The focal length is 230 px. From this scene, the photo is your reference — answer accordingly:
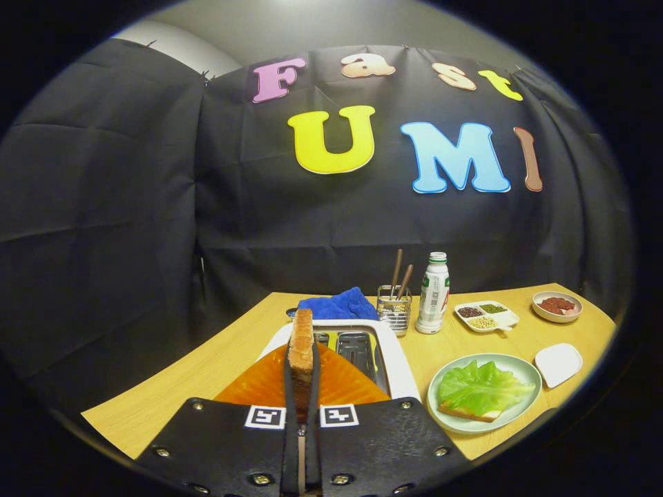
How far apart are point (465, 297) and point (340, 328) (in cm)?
57.1

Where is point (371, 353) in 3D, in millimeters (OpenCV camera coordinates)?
(37, 103, 175)

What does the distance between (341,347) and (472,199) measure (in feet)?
2.18

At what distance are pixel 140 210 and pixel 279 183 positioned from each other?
504 millimetres

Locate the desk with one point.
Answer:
(202, 372)

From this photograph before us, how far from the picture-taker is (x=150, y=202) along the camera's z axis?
1.941 feet

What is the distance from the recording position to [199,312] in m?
0.82

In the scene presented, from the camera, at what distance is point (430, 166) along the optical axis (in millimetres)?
622

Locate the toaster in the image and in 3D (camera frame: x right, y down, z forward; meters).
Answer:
(394, 359), at (0.053, 0.099, 0.153)

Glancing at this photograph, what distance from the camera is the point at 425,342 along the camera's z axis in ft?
1.35

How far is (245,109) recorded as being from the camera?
725mm

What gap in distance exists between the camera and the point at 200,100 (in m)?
0.71

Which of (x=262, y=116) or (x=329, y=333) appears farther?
(x=262, y=116)

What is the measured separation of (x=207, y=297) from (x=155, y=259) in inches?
12.87

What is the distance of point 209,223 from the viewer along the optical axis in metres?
0.81

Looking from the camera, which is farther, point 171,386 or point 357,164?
point 357,164

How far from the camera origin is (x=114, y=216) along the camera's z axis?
17.78 inches

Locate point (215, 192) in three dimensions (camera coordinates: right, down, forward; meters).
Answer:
(-0.445, -0.257, 0.780)

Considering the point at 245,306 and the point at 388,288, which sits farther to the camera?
the point at 245,306
